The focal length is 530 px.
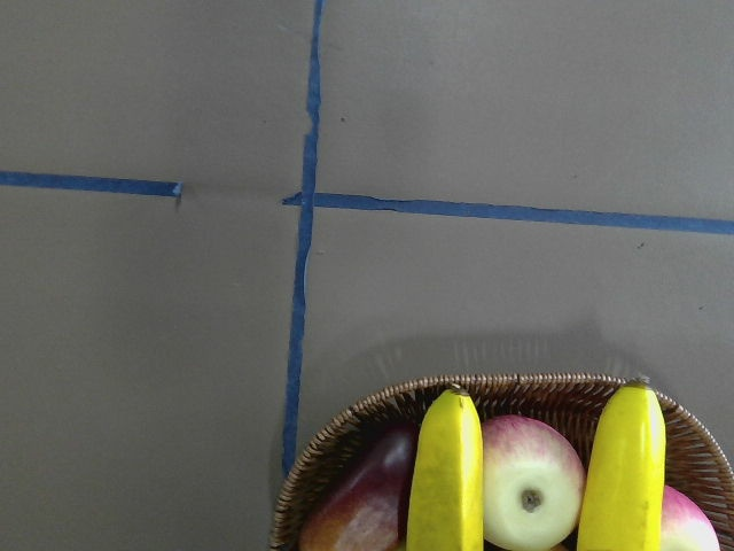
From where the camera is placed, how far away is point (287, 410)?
384 millimetres

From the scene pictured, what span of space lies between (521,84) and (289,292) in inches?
8.72

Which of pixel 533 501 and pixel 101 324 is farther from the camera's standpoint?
pixel 101 324

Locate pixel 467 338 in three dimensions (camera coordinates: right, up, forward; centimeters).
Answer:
(7.2, -4.7, 38.4)

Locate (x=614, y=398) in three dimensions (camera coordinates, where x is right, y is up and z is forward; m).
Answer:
(0.148, -0.075, 0.318)

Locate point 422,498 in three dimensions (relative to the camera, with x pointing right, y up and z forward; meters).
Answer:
(0.031, -0.128, 0.301)

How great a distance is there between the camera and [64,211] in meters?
0.374

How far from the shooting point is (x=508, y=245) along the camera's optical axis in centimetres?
38.2

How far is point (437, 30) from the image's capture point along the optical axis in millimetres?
373

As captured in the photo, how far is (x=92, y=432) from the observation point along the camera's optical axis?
382mm

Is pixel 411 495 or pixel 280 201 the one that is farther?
pixel 280 201

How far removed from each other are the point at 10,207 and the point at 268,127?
19.0 cm

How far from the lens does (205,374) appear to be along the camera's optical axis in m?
0.382

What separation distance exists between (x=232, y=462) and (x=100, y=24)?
12.71 inches

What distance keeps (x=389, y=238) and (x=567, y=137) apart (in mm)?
146

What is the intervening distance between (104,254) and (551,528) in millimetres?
343

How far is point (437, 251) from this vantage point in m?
0.381

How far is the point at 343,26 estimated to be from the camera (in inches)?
14.63

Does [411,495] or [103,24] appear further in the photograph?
[103,24]

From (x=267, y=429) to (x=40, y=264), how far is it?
20.0 cm

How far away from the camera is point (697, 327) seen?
389 mm
